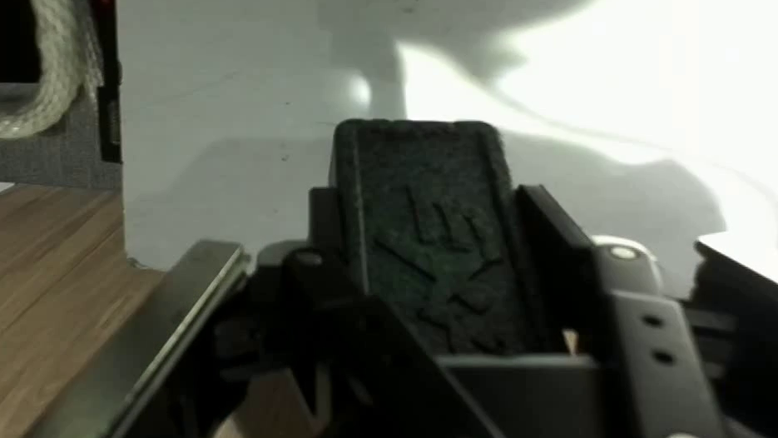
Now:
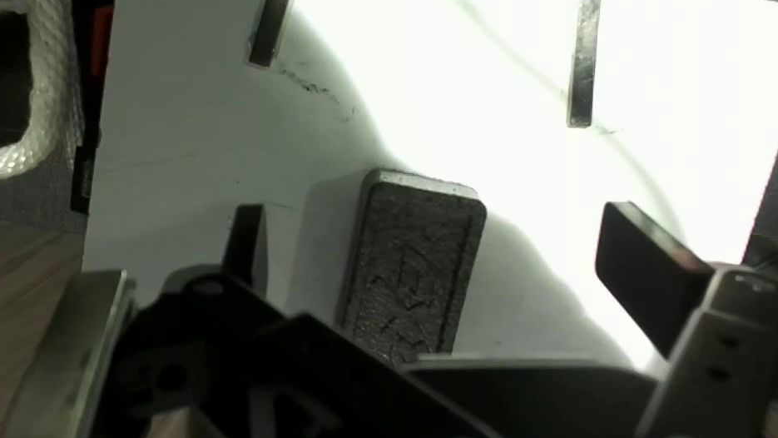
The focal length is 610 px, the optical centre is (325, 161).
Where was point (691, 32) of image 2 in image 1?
out of view
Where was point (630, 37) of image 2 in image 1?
out of view
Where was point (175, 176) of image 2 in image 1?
[213, 106]
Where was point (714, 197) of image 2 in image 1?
out of view
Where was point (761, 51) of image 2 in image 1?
out of view
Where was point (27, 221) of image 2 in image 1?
[80, 184]
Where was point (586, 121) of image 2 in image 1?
out of view
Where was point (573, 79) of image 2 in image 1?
out of view
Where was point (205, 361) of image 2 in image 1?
on the gripper
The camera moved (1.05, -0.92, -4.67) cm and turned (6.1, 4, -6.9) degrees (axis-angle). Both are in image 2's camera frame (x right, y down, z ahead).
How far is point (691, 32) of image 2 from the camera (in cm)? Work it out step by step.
Match in image 1: out of view, so can't triangulate
Depth by eye ~ 25.9 cm
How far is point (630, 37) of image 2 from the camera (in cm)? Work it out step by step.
Match in image 1: out of view, so can't triangulate
Depth by eye ~ 26.1 cm
